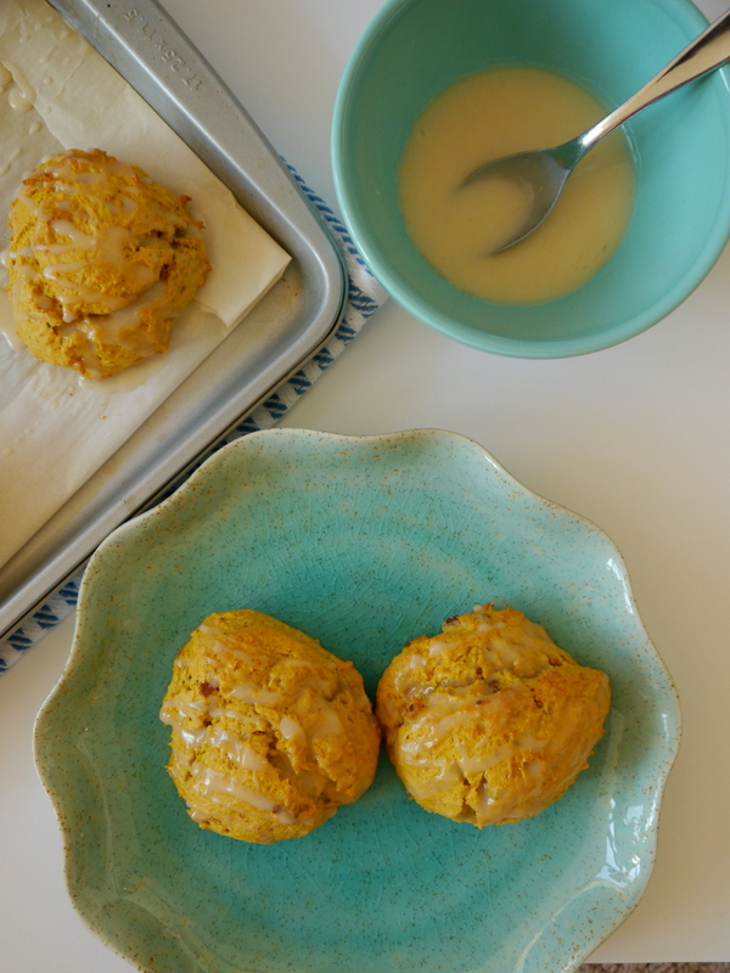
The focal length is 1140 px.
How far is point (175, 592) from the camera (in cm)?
42.3
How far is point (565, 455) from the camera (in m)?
0.435
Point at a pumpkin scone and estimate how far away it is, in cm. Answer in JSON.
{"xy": [267, 729], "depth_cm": 38.5}
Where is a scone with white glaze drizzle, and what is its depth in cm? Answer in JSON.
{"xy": [490, 716], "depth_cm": 38.1}
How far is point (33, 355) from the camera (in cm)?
43.4
